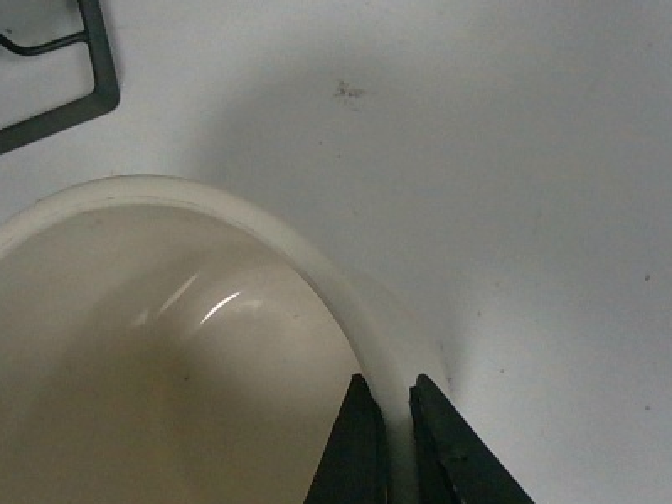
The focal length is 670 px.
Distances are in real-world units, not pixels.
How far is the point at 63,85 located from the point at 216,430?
0.14 metres

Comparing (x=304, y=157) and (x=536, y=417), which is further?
(x=304, y=157)

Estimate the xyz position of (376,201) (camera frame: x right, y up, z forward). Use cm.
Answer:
(1.2, 1.5, 20.4)

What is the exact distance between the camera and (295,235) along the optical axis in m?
0.09

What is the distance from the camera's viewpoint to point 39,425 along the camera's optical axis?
0.440ft

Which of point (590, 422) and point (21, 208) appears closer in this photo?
point (590, 422)

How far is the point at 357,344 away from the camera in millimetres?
91

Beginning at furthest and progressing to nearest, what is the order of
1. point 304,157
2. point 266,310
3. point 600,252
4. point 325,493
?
point 304,157 > point 600,252 > point 266,310 > point 325,493

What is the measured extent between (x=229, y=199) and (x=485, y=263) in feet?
0.39

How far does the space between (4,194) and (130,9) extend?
7.9cm

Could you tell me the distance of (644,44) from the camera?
194mm

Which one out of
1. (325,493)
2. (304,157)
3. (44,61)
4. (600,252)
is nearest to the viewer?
(325,493)

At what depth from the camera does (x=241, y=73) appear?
0.22 m

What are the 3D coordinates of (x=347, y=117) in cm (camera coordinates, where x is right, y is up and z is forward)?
(0.4, 4.2, 20.9)

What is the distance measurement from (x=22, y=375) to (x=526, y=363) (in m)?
0.13

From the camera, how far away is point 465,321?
0.638 feet

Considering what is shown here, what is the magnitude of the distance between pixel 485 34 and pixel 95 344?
0.14 meters

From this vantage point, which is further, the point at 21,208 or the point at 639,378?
the point at 21,208

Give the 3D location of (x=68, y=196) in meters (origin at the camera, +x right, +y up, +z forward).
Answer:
(-0.040, 0.008, 0.098)

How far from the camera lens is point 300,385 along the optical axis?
0.547 feet

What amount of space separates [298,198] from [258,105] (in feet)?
0.11

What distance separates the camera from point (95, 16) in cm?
22.6

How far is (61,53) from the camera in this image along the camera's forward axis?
229 millimetres
